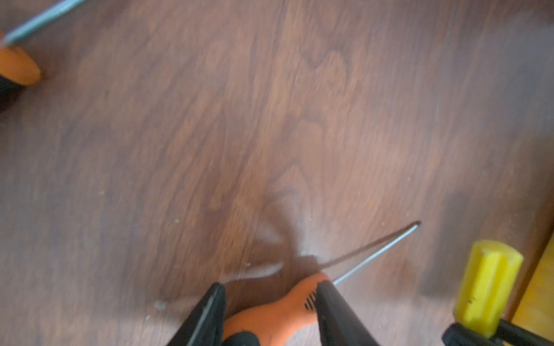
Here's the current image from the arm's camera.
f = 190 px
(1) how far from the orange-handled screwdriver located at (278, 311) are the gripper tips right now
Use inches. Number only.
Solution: 0.4
